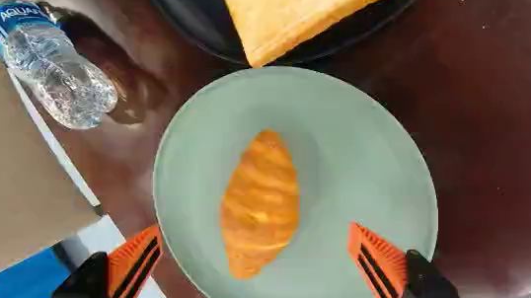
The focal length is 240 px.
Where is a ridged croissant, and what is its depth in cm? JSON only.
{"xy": [262, 206], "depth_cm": 18.5}
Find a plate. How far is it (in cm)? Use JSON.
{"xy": [364, 165], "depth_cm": 18.5}
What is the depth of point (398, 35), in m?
0.163
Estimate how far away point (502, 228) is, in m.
0.171
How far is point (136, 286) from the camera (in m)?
0.143
